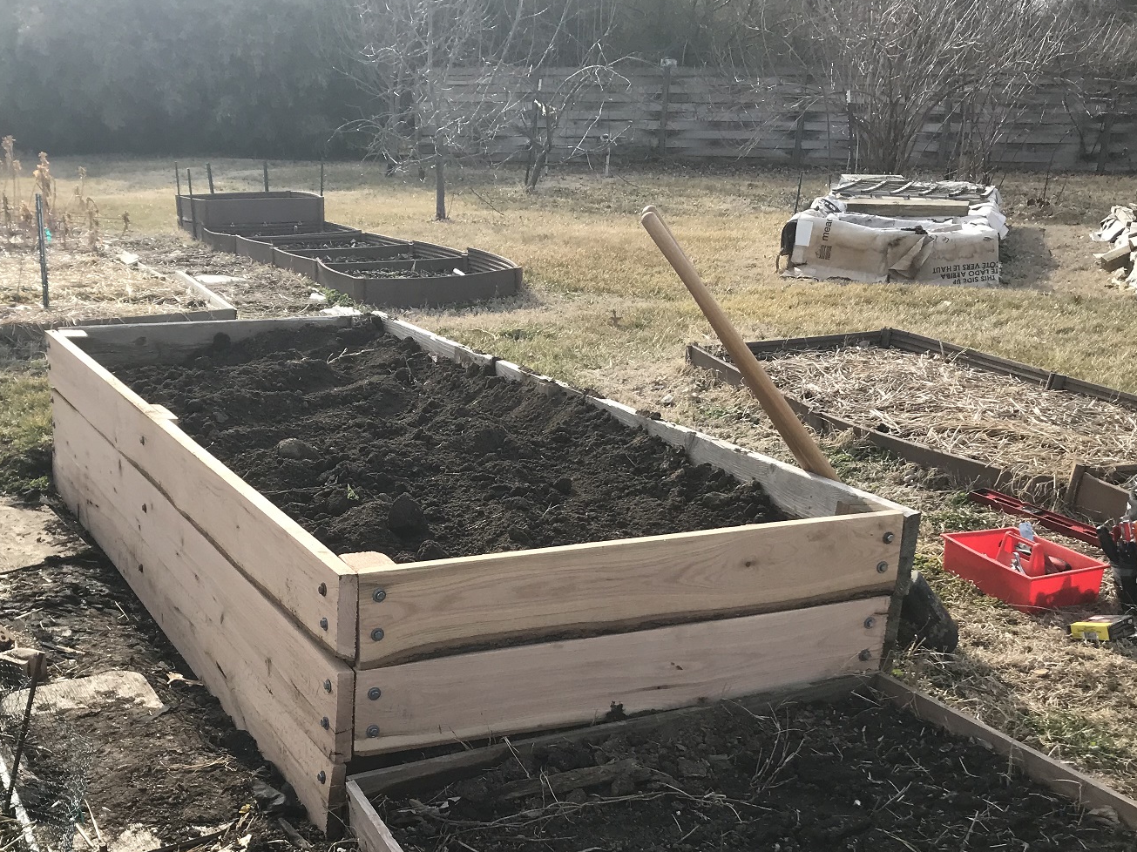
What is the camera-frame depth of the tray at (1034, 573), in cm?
389.1
